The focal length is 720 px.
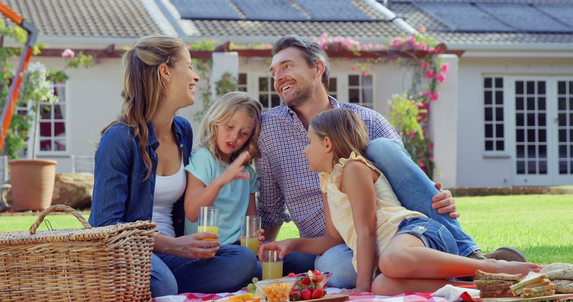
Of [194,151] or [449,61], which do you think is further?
[449,61]

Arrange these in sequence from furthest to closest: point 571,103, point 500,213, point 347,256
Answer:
1. point 571,103
2. point 500,213
3. point 347,256

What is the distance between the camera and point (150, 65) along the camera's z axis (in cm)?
377

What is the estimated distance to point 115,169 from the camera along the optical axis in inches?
135

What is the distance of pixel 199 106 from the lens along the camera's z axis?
12648 millimetres

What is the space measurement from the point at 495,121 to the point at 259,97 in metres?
4.85

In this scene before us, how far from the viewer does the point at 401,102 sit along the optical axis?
1219cm

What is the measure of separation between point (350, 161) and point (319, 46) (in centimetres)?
137

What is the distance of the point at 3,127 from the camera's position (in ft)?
35.4

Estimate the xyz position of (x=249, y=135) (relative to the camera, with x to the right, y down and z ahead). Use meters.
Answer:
(-0.22, -0.09, 4.27)

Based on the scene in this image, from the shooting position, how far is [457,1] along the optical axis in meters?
18.0

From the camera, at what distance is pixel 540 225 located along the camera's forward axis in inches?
285

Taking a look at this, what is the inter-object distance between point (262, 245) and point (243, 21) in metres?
11.3

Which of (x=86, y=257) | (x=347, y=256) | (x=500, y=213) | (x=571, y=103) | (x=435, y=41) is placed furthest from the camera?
(x=571, y=103)

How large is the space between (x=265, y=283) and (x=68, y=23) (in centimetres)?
1203

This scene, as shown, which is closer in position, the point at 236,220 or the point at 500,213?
the point at 236,220

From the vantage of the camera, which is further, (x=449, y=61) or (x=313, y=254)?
(x=449, y=61)

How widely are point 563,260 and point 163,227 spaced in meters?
2.70

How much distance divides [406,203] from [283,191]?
0.92m

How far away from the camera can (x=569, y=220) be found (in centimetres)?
770

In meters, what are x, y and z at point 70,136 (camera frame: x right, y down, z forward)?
(-3.93, -0.27, 13.06)

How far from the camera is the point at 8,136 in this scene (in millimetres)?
12039

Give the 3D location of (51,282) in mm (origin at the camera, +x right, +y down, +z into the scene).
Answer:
(-985, 551, 3010)
